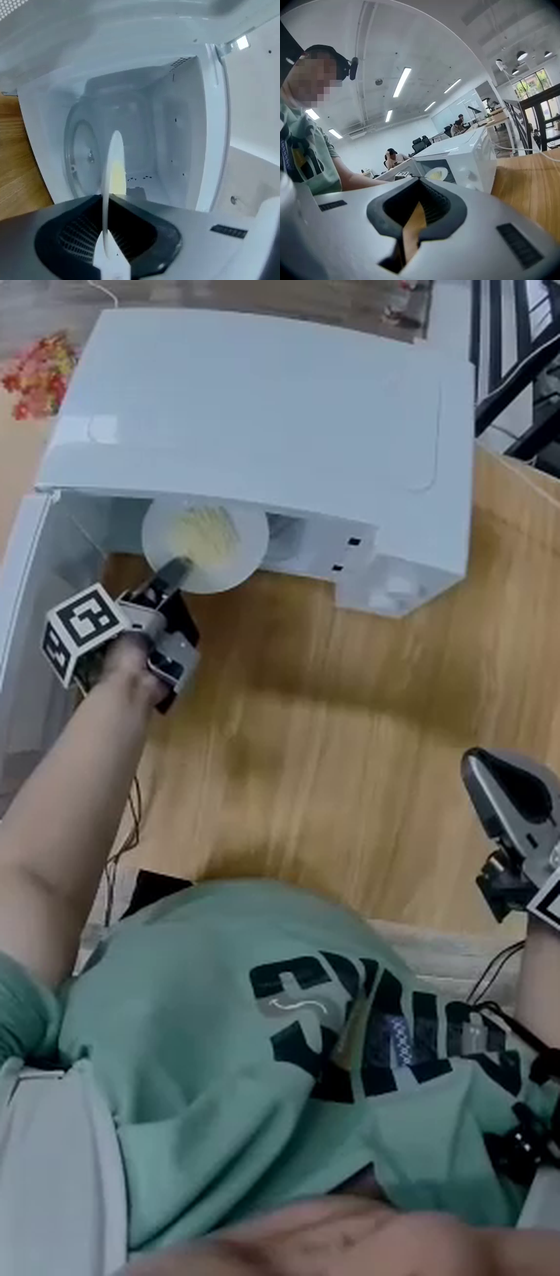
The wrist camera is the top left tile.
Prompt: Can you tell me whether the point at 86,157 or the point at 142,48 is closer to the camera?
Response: point at 142,48

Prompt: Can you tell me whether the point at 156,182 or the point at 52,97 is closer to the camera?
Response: point at 52,97

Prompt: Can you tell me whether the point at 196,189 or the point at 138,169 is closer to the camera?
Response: point at 196,189

